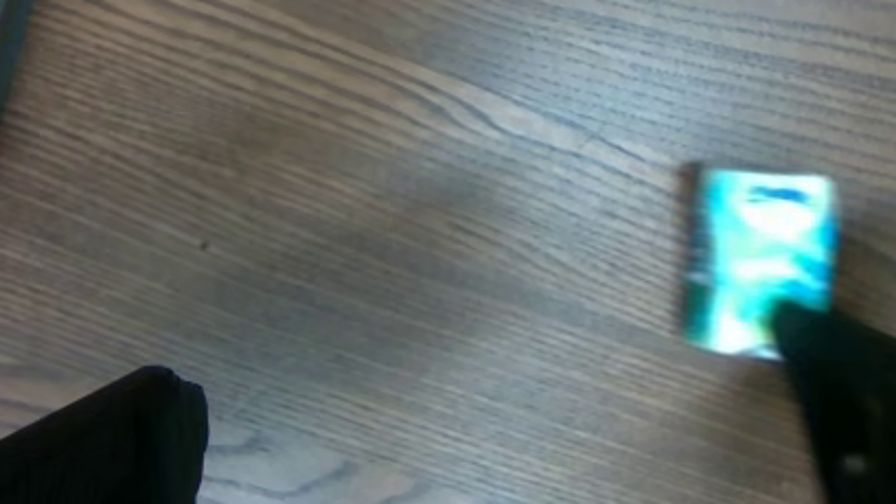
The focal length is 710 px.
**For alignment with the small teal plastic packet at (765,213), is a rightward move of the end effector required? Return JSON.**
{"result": true}

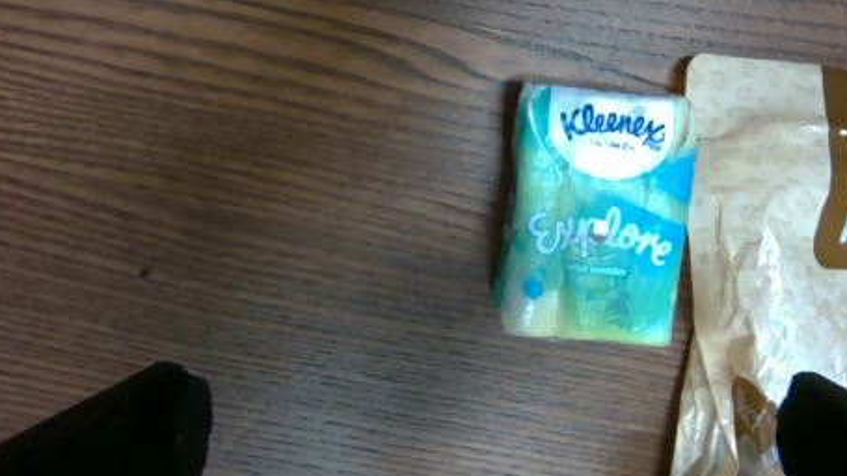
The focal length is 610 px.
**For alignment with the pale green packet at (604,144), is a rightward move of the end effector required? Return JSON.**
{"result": true}

